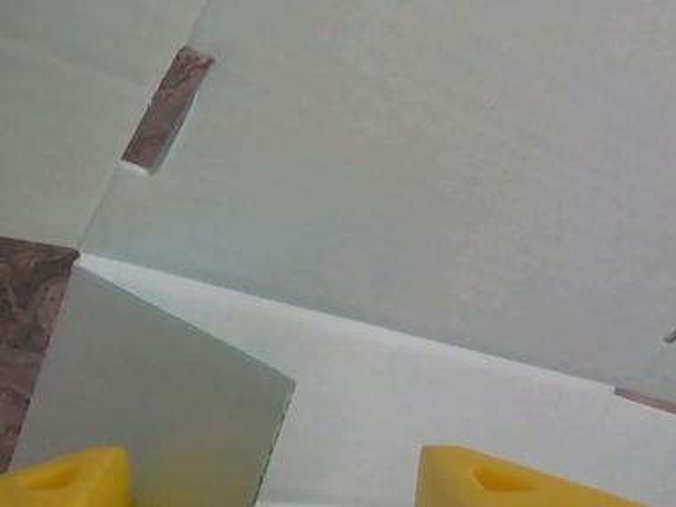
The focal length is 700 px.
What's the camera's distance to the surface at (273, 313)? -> 4.9 inches.
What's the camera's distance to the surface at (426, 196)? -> 4.7 inches.
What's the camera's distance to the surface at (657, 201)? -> 5.7 inches.
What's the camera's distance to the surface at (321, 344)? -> 5.1 inches.
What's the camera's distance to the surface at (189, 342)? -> 3.6 inches.
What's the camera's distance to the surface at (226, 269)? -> 4.6 inches.
